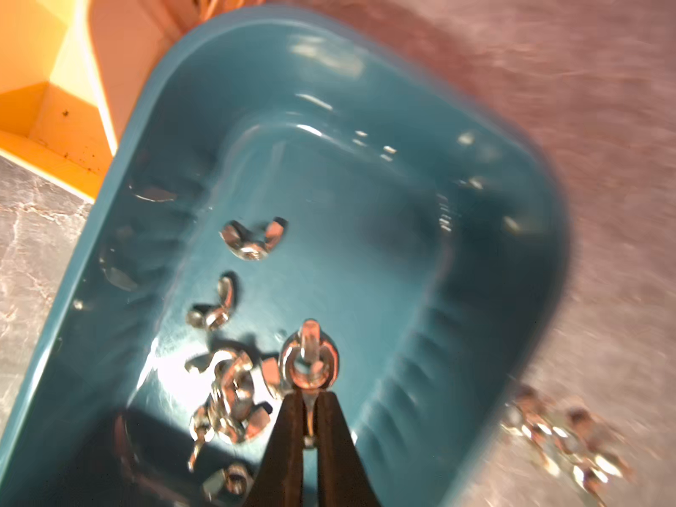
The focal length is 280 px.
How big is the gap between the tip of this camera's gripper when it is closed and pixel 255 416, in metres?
0.088

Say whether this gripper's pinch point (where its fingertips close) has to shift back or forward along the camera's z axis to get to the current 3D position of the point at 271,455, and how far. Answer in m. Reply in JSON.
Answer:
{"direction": "back", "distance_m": 0.027}

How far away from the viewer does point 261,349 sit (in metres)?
0.163

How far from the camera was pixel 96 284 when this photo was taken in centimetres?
10.3

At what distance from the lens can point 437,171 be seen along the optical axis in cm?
14.7

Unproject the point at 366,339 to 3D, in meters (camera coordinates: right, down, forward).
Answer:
(0.016, 0.047, 0.172)

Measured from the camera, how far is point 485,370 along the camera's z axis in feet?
0.409

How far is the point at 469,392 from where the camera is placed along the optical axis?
0.416ft

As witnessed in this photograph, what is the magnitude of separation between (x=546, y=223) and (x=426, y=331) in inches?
3.12

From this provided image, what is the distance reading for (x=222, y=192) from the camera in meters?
0.151

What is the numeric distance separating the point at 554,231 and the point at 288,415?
4.27 inches

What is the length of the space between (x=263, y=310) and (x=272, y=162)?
7.9 cm

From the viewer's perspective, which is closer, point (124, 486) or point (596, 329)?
point (124, 486)

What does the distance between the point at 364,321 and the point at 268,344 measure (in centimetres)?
5.7

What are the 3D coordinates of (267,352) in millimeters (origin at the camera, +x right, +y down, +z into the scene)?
(-42, 54, 164)

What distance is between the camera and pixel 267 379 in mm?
162

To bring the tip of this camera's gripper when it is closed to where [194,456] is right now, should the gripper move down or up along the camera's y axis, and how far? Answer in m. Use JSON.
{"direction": "down", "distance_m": 0.065}

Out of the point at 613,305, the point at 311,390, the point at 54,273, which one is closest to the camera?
the point at 311,390

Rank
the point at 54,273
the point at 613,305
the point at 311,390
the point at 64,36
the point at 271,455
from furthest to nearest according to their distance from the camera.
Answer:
the point at 613,305 → the point at 54,273 → the point at 64,36 → the point at 311,390 → the point at 271,455

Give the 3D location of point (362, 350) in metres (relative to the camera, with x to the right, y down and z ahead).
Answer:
(0.014, 0.054, 0.172)

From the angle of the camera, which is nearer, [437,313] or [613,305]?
[437,313]

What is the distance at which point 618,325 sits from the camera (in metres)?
0.193

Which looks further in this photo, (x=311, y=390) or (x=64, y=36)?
(x=64, y=36)

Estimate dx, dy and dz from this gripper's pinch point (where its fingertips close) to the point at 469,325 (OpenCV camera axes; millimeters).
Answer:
(70, -18, 46)

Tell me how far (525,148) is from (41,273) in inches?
9.85

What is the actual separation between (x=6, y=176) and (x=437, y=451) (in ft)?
0.867

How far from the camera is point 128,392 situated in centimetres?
15.4
